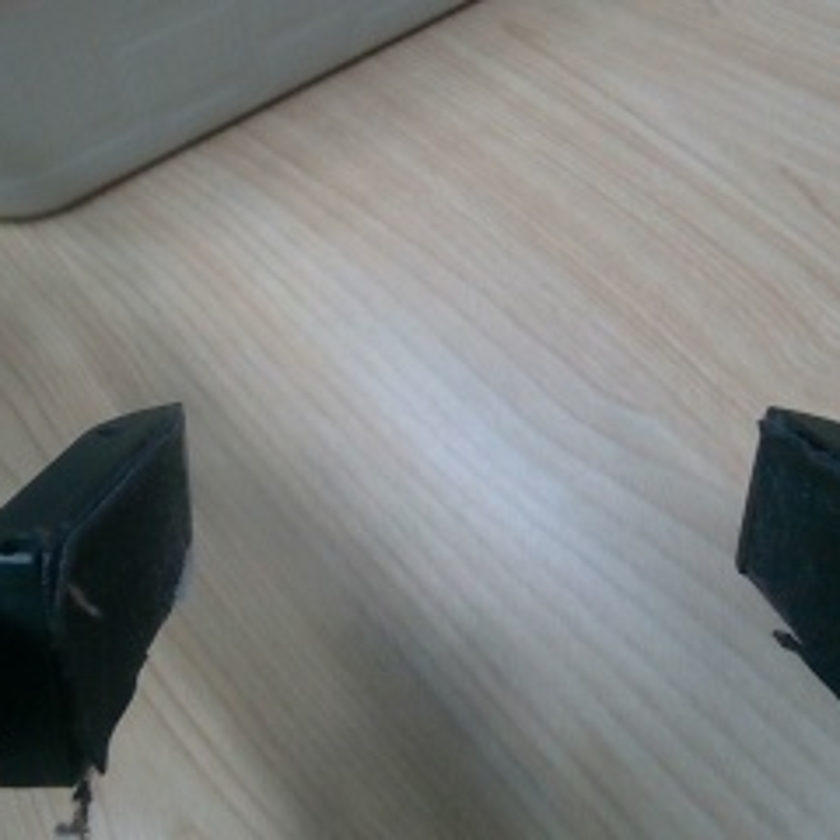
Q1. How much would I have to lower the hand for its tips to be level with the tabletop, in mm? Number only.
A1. 54

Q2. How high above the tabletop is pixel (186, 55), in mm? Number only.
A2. 31

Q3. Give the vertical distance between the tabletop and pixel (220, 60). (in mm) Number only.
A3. 25

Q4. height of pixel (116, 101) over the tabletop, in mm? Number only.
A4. 27

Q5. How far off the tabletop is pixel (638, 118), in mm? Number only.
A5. 0

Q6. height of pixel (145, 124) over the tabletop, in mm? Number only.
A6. 17

